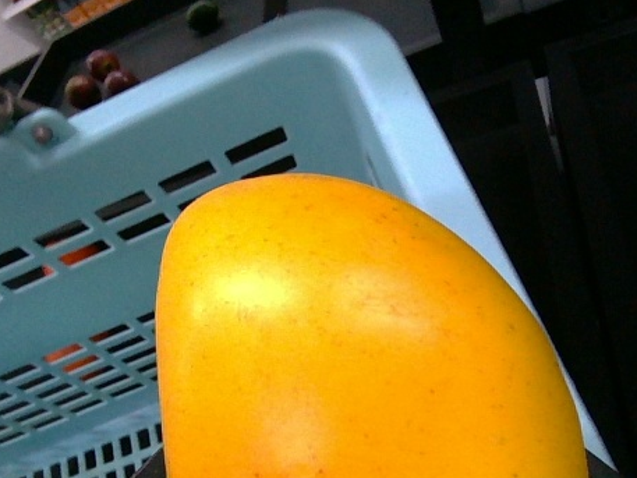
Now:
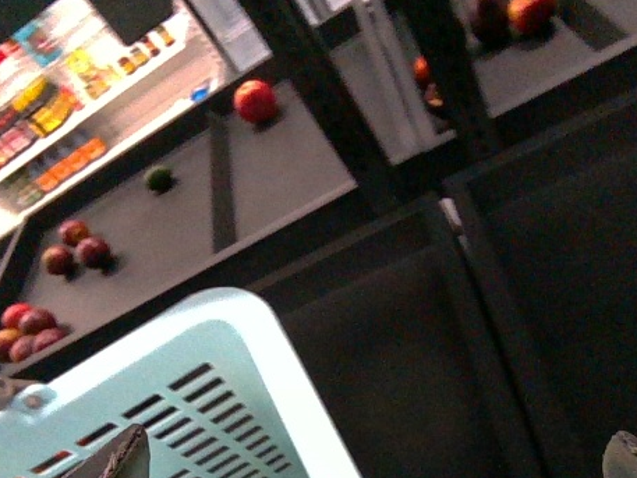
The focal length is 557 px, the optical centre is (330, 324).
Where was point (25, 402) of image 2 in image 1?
[32, 131]
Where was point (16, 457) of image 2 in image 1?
[16, 214]
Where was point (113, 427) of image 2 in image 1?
[144, 200]
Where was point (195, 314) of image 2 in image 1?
[285, 46]
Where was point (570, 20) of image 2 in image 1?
out of view
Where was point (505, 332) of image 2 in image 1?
[592, 226]
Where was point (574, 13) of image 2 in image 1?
out of view
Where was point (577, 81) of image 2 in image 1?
out of view
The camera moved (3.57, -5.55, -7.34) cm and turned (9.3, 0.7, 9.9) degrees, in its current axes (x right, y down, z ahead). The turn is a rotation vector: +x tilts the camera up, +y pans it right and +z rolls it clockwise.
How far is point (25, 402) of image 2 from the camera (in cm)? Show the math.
Same point in image 1: (32, 131)
Lens distortion: small
Corrected for the turn = (32, 131) rotated by (-9.3, -0.7, -9.9) degrees = (13, 279)
Parallax in y = 279 - 402 = -123 px
Pixels from centre = 279 - 324 = -45 px
Depth = (focal length · move down - pixels from centre · move ahead) / parallax = (557 · (-5.55) - (-45) · (-7.34)) / (-123) = (-3091.35 - 330.3) / (-123) = -3421.65 / (-123) = 27.8 cm
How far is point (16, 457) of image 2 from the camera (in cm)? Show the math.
Same point in image 1: (16, 214)
Lens distortion: small
Corrected for the turn = (16, 214) rotated by (-9.3, -0.7, -9.9) degrees = (4, 361)
Parallax in y = 361 - 457 = -96 px
Pixels from centre = 361 - 324 = 37 px
Depth = (focal length · move down - pixels from centre · move ahead) / parallax = (557 · (-5.55) - 37 · (-7.34)) / (-96) = (-3091.35 - (-271.58)) / (-96) = -2819.77 / (-96) = 29.4 cm
